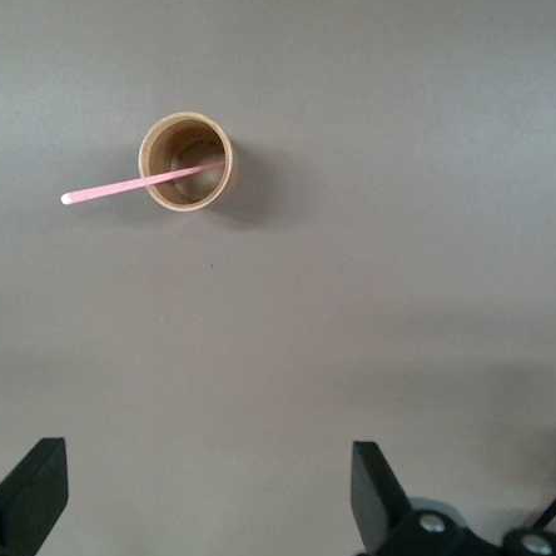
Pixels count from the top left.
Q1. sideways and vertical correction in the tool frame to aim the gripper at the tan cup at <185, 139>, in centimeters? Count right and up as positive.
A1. [-4.6, 15.8]

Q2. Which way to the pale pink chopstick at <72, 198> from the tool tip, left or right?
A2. left

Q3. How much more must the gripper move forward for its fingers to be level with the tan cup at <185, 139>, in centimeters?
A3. 33.9

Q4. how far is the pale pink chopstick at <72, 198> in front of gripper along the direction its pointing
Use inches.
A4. 7.5

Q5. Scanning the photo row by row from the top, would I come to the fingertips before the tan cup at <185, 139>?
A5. no

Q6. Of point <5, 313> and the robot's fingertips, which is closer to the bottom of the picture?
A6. the robot's fingertips

